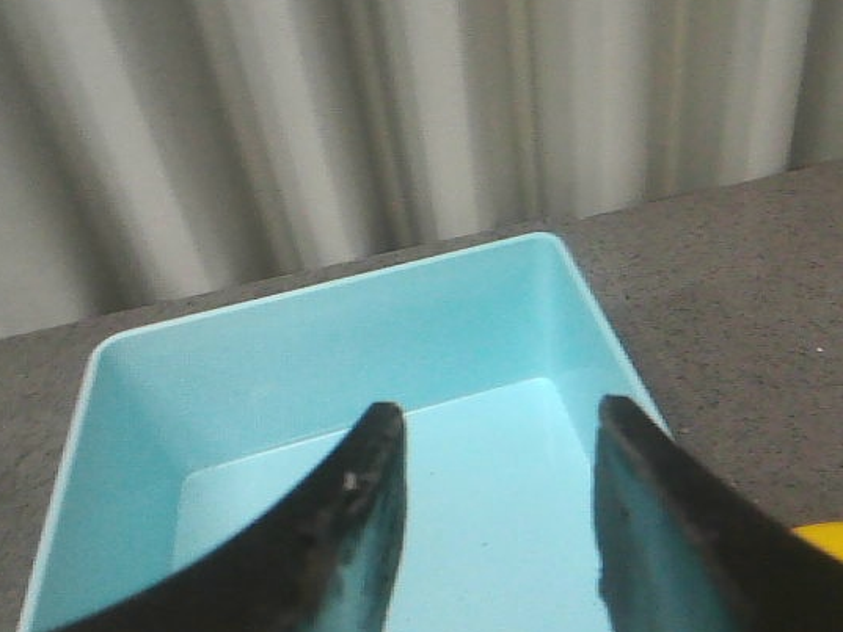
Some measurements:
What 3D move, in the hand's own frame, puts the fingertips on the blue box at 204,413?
left 153 millimeters, then down 149 millimeters, then forward 274 millimeters
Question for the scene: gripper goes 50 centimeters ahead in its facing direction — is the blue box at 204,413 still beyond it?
no
